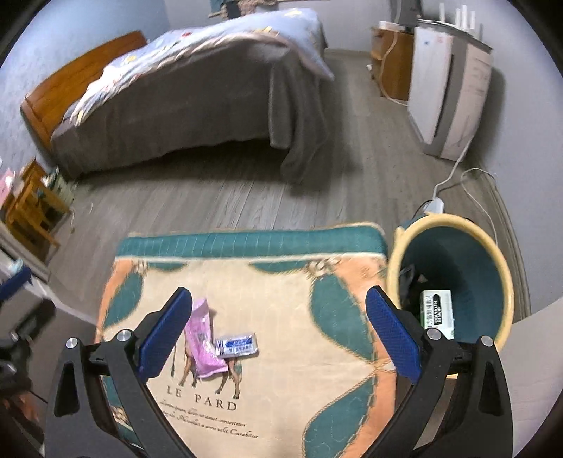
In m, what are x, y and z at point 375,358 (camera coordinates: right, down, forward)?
(0.121, 0.161, 0.217)

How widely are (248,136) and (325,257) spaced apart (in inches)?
20.90

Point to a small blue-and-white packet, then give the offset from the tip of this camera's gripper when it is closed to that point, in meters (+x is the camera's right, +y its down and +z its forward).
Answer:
(236,345), offset (-0.057, 0.117, 0.127)

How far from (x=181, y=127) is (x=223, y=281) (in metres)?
0.669

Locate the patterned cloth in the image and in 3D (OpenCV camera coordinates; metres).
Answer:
(282,317), at (0.005, 0.118, 0.276)

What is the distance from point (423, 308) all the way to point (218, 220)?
2.076 feet

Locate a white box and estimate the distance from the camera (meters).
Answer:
(436, 312), 0.320 meters

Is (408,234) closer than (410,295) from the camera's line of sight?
Yes

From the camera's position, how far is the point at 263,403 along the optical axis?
21.1 centimetres

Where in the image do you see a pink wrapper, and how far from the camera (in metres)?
[204, 340], 0.262 metres

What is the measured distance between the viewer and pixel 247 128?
644 mm

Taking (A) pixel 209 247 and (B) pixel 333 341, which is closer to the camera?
(B) pixel 333 341

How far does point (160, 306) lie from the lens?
1.014 ft

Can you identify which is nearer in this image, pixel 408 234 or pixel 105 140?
pixel 408 234

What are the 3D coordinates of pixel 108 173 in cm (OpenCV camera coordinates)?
(-113.2, -38.1, 107.3)

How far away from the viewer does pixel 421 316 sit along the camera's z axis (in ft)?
1.106

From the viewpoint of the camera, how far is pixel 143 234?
71.9 cm

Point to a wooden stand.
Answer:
(32, 208)

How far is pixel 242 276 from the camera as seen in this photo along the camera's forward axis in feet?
1.040

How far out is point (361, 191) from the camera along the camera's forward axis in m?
0.686

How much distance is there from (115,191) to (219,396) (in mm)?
1172

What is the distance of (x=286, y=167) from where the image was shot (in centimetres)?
72.2
